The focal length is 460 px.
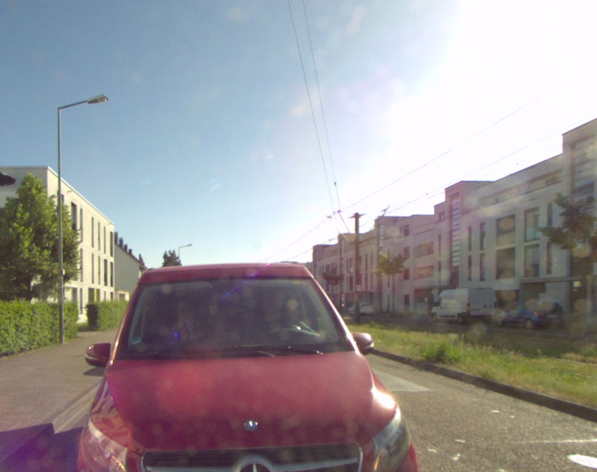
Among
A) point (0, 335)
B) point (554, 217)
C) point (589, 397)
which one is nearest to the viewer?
point (589, 397)

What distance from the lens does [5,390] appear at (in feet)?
23.7

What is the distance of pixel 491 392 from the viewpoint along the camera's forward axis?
26.1ft

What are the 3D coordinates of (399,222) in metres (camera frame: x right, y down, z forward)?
(12.71, -1.30, 67.56)

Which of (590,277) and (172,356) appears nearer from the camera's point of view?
(172,356)

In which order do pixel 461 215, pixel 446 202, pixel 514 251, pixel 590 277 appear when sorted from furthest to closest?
pixel 446 202, pixel 461 215, pixel 514 251, pixel 590 277

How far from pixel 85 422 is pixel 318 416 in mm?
1314

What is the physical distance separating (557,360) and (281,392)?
13.0m

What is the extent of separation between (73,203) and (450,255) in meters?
37.9

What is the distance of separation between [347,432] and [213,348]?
3430 millimetres

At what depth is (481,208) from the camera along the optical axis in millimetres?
46966

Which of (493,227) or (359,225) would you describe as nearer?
(359,225)

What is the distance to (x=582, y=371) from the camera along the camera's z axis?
11.5 m

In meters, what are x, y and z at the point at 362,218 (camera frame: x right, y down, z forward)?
(3.75, -0.95, 32.51)

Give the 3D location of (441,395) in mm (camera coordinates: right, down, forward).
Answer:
(2299, 2694, 8046)

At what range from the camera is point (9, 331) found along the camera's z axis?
35.6 ft

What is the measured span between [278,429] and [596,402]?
19.1 ft

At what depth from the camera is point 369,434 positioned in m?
2.31

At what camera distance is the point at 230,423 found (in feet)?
7.32

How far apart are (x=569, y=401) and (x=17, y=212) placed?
55.2ft

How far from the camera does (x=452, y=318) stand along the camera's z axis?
1382 inches

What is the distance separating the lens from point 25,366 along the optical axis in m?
9.88

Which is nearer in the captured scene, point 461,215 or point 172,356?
point 172,356
